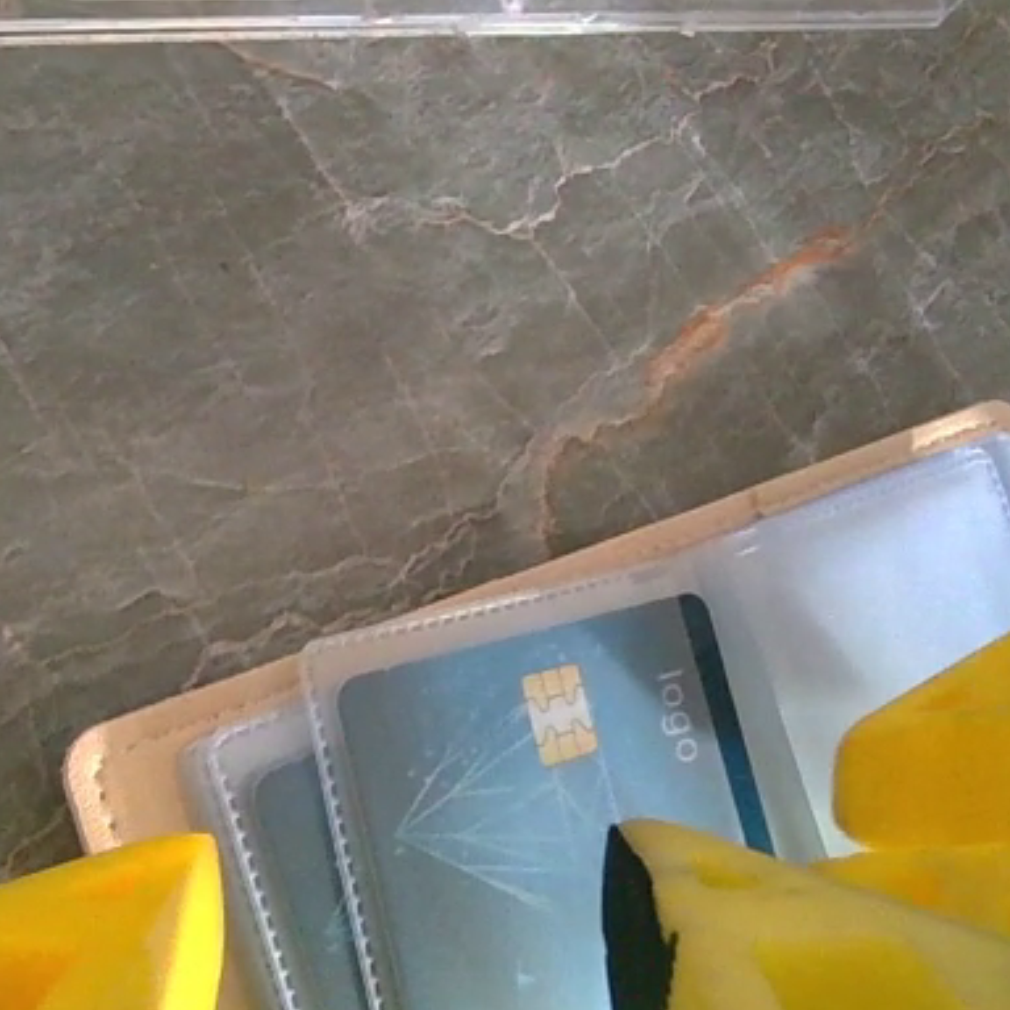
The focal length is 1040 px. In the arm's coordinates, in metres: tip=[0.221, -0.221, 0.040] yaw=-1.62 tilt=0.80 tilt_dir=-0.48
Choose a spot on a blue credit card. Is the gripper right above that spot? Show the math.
Blue credit card: at (553, 771)
Where the gripper would land: (334, 862)
Gap right in the image ≈ 0.027 m
Gap up in the image ≈ 0.009 m
Image right, in the arm's axes = (cos(yaw), sin(yaw)) = (cos(-1.62), sin(-1.62)) = (-0.049, -0.999)
Image up, in the arm's axes = (-sin(yaw), cos(yaw)) = (0.999, -0.049)
Move = gap right · image right + gap up · image up = 0.027 · (-0.049, -0.999) + 0.009 · (0.999, -0.049) = (0.008, -0.027) m
Goal = tip + move = (0.221, -0.221) + (0.008, -0.027) = (0.229, -0.248) m
Distance to move = √(0.008² + (-0.027)²) = 0.028 m
Lined up (within 0.02 m)? 0.028 ≥ 0.02, so no
